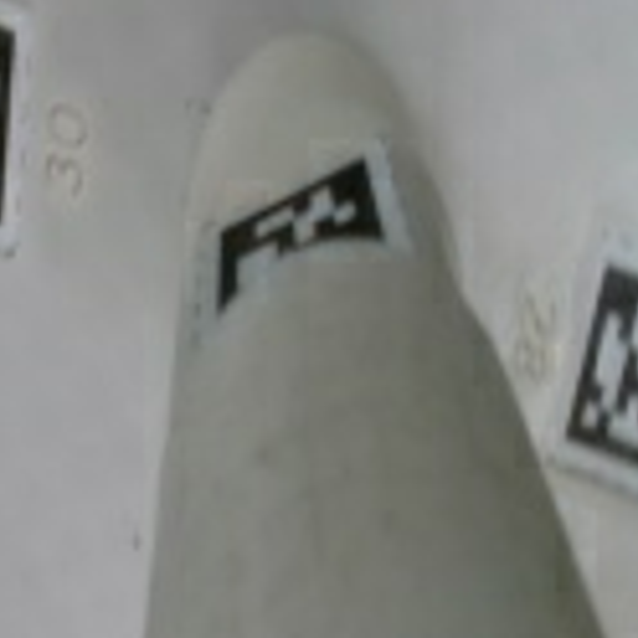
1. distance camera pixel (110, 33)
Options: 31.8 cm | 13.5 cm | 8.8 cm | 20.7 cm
13.5 cm
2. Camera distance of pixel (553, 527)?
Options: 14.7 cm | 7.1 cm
7.1 cm
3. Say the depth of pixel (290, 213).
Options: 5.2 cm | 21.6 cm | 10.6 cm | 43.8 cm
10.6 cm
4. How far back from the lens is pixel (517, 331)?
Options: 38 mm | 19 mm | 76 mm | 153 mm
153 mm
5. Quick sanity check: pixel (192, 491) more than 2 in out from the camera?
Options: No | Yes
Yes
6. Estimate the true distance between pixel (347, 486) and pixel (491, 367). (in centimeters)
2.7 cm.
